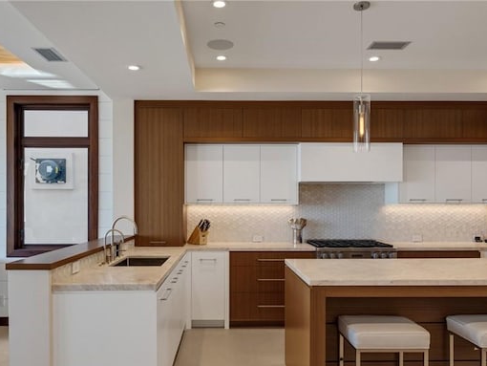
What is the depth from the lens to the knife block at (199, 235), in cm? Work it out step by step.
Edge pixels: (187, 240), (207, 240)
True size across the view ≈ 26.1 cm
Apparent size = 207 − 187 = 20 px
Focal length ≈ 370 px
Distance = focal length × true size / apparent size = 370 × 26.1 / 20 = 482.9 cm
